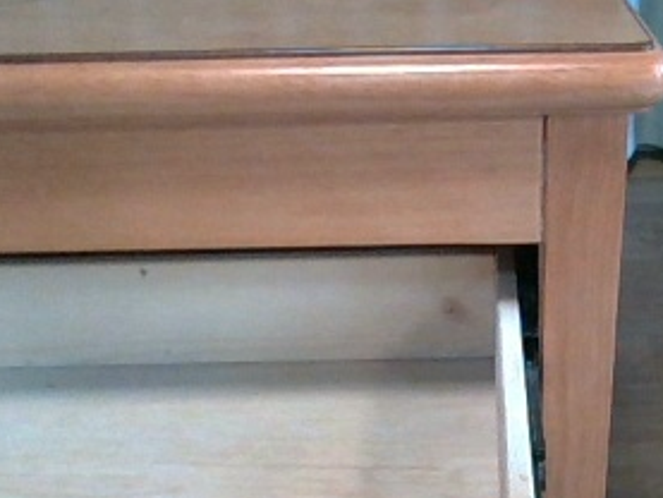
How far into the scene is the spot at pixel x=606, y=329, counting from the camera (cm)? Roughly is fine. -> Approximately 45 cm.
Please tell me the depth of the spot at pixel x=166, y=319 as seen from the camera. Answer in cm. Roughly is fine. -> Approximately 56 cm.
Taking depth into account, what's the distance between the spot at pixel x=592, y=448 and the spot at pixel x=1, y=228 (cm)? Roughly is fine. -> Approximately 31 cm.
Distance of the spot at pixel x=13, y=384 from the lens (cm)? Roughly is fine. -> Approximately 57 cm.
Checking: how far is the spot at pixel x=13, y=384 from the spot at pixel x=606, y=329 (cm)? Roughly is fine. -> Approximately 34 cm.
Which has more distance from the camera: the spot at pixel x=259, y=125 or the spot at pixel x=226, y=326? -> The spot at pixel x=226, y=326.
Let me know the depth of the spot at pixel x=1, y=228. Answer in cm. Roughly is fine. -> Approximately 47 cm.
